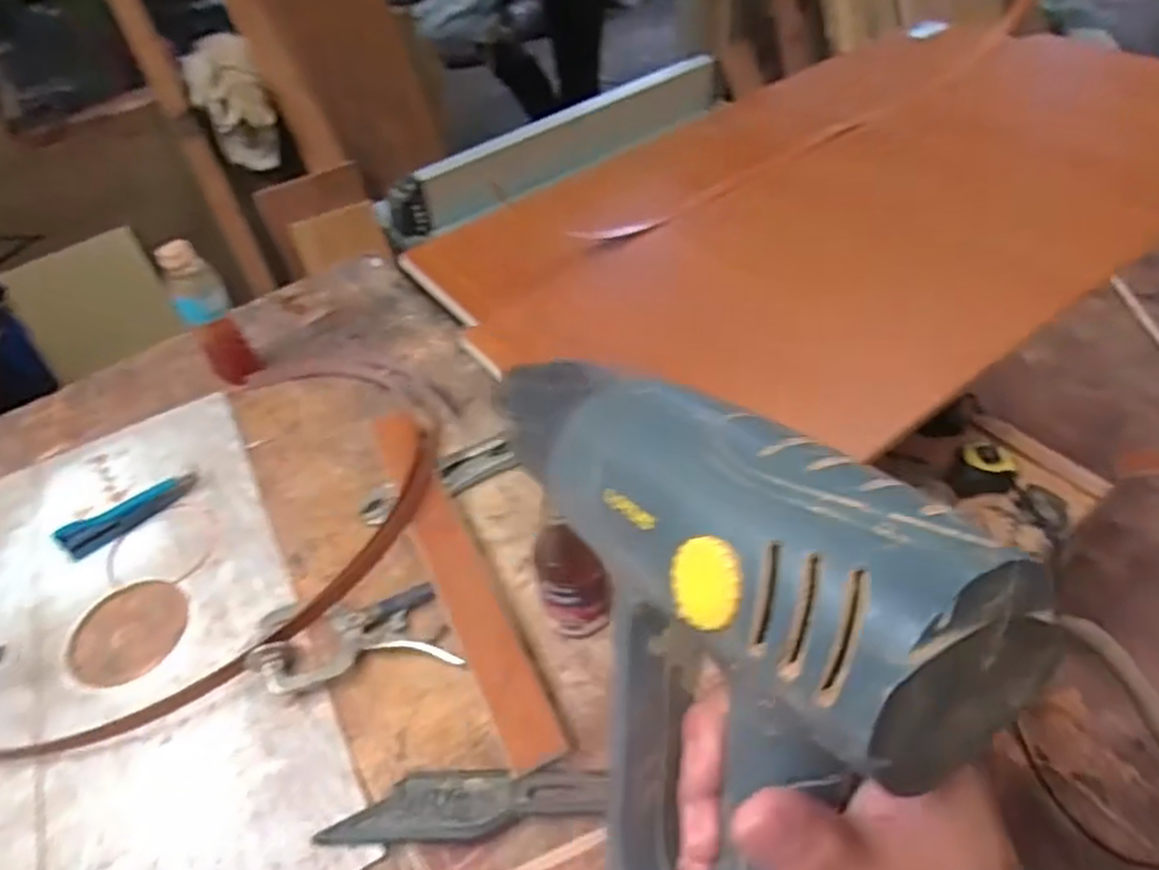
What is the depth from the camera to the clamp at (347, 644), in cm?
67.9
